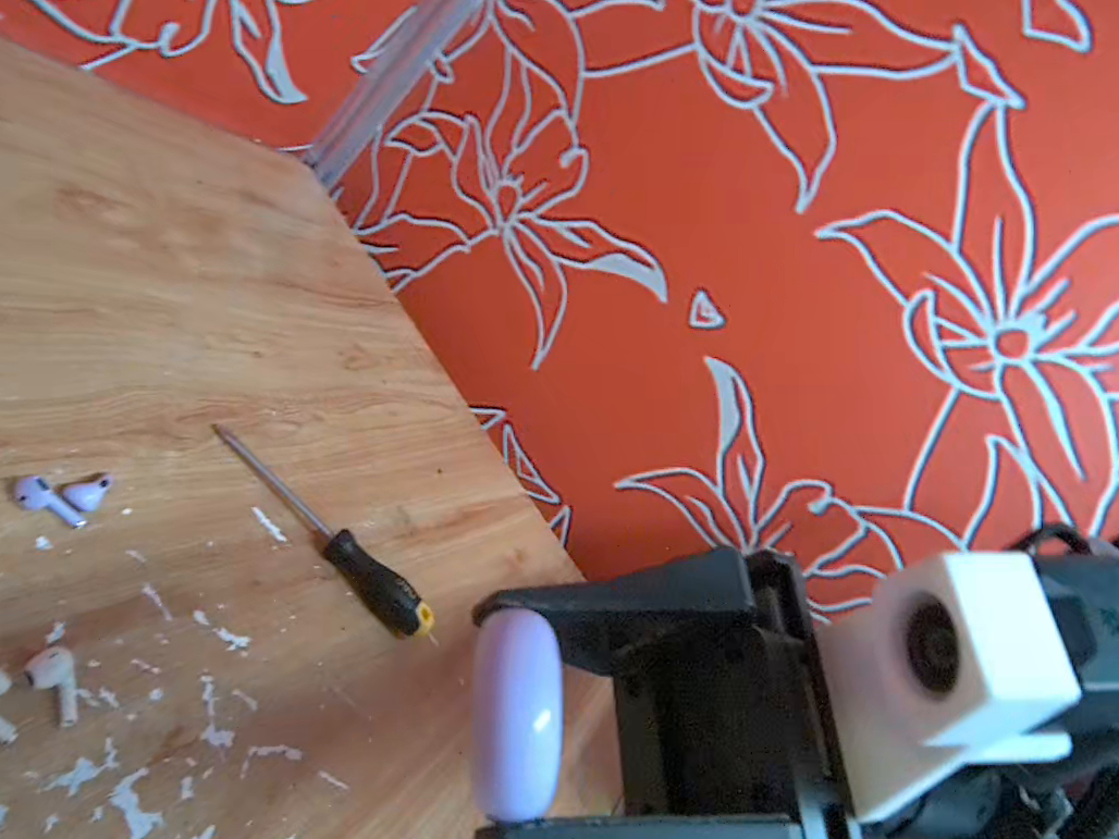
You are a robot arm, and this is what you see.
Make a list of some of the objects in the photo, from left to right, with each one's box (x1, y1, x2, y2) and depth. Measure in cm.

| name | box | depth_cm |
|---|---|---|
| white earbud | [24, 646, 77, 727] | 30.5 |
| black yellow screwdriver | [213, 424, 434, 638] | 49.0 |

